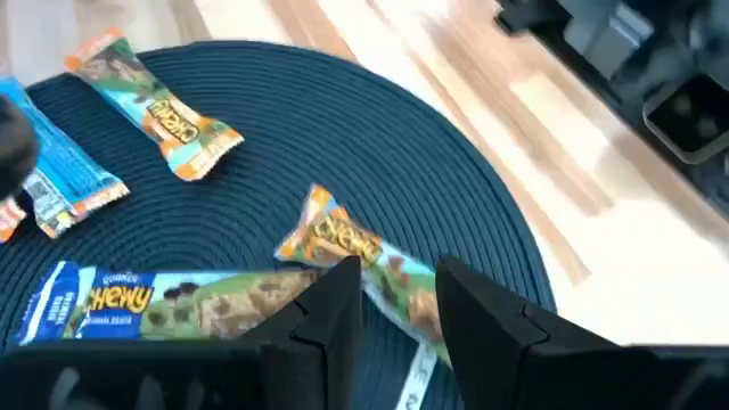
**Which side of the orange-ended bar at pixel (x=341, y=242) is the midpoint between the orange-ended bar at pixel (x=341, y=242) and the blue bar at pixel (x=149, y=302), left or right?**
left

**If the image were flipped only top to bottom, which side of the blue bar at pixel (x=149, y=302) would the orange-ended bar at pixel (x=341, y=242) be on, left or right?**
right

